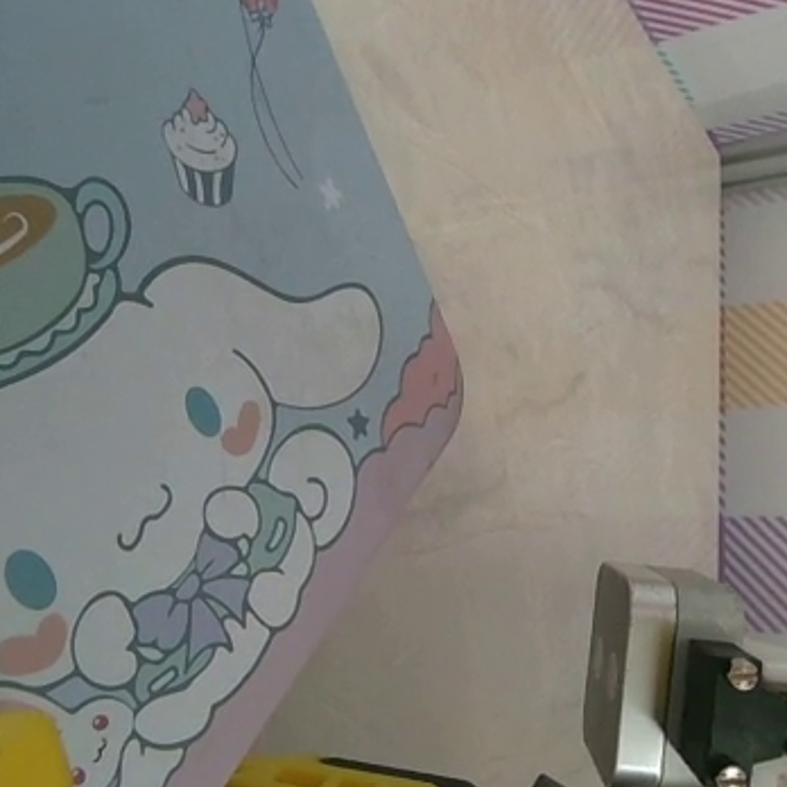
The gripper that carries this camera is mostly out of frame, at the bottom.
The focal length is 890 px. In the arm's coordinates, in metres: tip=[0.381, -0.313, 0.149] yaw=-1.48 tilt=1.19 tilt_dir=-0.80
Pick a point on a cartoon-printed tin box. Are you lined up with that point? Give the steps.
Cartoon-printed tin box: pixel (130, 387)
Spot straight below the gripper: (134, 721)
Error right in the image ≈ -0.005 m
Error up in the image ≈ 0.044 m
Image right, in the arm's axes = (cos(yaw), sin(yaw)) = (cos(-1.48), sin(-1.48)) = (0.091, -0.996)
Image up, in the arm's axes = (-sin(yaw), cos(yaw)) = (0.996, 0.091)
Move = error right × image right + error up × image up = -0.005 × (0.091, -0.996) + 0.044 × (0.996, 0.091) = (0.043, 0.009) m
Target = tip + move = (0.381, -0.313) + (0.043, 0.009) = (0.424, -0.304) m
Distance to move = √(0.043² + 0.009²) = 0.044 m
Lined up (within 0.02 m)? 0.044 ≥ 0.02, so no
